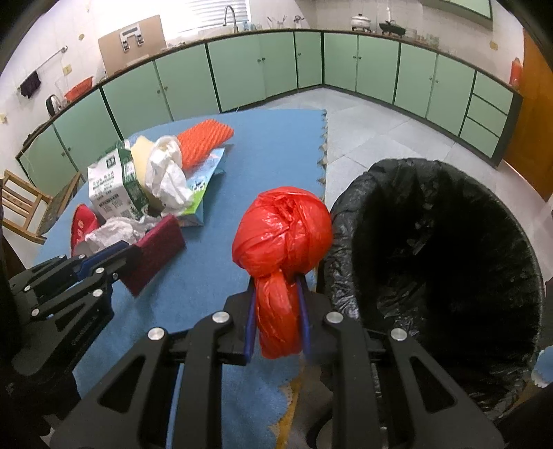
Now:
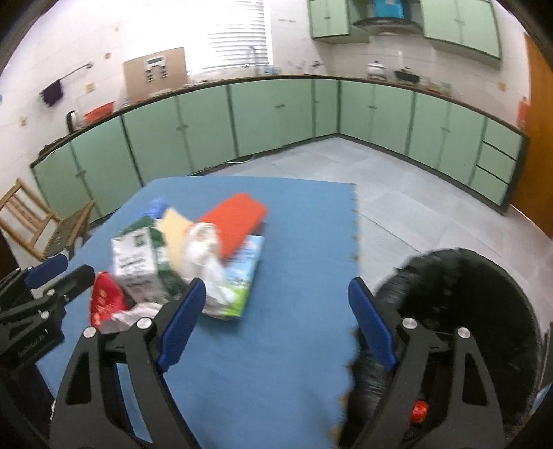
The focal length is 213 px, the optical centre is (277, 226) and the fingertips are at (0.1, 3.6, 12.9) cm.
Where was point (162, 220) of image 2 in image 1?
[133, 146]
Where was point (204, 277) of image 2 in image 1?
[163, 179]
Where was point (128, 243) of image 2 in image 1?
[101, 167]
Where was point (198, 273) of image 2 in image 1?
[159, 178]
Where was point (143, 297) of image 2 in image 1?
[113, 215]
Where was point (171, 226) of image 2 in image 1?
[140, 149]
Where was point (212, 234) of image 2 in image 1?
[174, 144]
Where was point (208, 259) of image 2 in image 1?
[168, 164]
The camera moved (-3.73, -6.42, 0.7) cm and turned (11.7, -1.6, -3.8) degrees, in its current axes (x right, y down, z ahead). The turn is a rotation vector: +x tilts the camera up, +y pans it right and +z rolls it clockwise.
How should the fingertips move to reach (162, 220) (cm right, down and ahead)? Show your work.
Same point in image 1: (133, 146)
Lens distortion: too large to triangulate
Depth ≈ 24.7 cm
Right of the camera ≈ -14.9 cm
Down from the camera ≈ -0.8 cm
Offset = (right, down, depth) - fingertips = (-14.9, -0.8, 24.7) - (0.1, 3.6, 12.9) = (-15.0, -4.4, 11.8) cm
Between the fingers? no
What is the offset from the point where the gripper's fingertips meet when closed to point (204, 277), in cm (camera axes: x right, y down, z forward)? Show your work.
Same point in image 1: (163, 179)
Lens distortion: too large to triangulate
Depth ≈ 18.7 cm
Right of the camera ≈ -6.9 cm
Down from the camera ≈ 4.7 cm
Offset = (right, down, depth) - fingertips = (-6.9, 4.7, 18.7) - (0.1, 3.6, 12.9) = (-7.0, 1.1, 5.8) cm
Between the fingers? no
